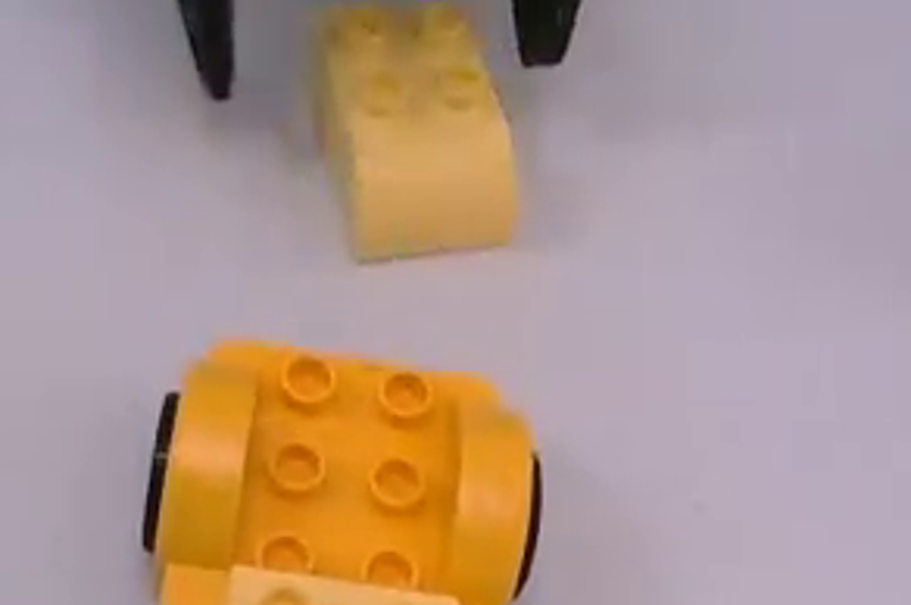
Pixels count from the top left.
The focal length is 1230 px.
> Please work out how wide the small yellow block seen at (407, 107) is. (Unit: m) Format: JSON
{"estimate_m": 0.036}
